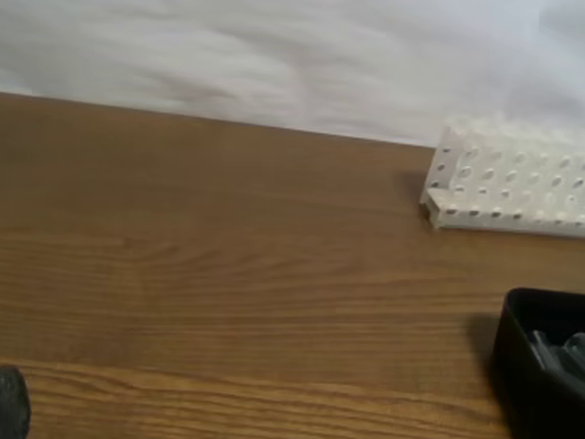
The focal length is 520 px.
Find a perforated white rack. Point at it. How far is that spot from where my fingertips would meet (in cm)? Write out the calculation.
Where the fingertips would meet: at (275, 400), depth ≈ 9.6 cm
Perforated white rack: at (519, 178), depth ≈ 46.2 cm
Ahead = object depth - fingertip depth = 46.2 - 9.6 = 36.6 cm
Right of the fingertips ≈ 22.1 cm
Down from the fingertips ≈ -6.5 cm
Total distance = sqrt(ahead^2 + right^2 + down^2) = sqrt(36.6^2 + 22.1^2 + (-6.5)^2) = 43.2 cm
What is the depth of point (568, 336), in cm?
35.7
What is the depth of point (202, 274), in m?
0.385
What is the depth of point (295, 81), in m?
0.606
